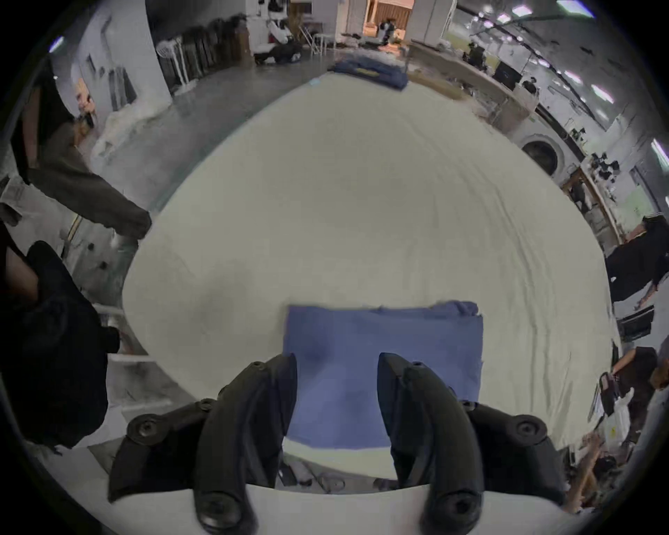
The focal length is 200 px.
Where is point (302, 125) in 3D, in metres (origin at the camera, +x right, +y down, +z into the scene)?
(-0.067, -0.296, 0.341)

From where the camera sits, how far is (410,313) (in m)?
0.242

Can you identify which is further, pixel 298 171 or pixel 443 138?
pixel 443 138

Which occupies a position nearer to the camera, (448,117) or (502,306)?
(502,306)

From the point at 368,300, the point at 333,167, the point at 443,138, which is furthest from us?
the point at 443,138

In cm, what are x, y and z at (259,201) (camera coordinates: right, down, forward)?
(-11.5, -10.2, 27.8)

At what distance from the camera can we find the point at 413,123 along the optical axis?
39.1 cm

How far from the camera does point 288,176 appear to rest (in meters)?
0.296

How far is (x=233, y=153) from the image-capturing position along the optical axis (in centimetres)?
30.6

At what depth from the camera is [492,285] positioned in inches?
10.32

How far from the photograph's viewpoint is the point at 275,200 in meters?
0.280

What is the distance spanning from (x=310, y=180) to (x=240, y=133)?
21.8 centimetres

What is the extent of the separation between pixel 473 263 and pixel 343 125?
0.368 m

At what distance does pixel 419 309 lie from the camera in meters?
0.244

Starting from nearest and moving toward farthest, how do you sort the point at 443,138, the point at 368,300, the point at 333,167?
the point at 368,300 < the point at 333,167 < the point at 443,138

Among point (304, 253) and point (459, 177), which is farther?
point (459, 177)

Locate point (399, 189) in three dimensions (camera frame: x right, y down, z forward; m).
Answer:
(0.106, -0.131, 0.301)

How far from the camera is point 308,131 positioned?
336 mm

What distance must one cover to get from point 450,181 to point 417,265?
214 mm

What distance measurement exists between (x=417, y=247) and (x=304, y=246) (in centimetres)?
16.0

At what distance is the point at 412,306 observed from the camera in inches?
9.59

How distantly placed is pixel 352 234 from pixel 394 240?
5.9 cm

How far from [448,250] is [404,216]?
0.087m
